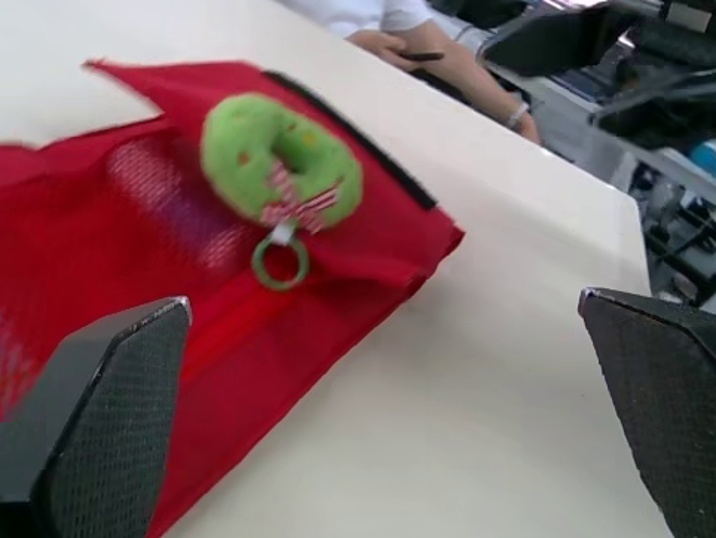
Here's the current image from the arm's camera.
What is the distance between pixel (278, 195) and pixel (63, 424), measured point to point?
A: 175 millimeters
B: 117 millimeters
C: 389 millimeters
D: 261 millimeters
A
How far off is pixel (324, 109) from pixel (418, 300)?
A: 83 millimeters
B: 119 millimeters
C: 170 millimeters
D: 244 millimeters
B
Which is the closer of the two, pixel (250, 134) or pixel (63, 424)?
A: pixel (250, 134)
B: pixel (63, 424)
B
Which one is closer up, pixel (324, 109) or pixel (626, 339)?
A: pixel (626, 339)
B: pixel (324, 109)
A
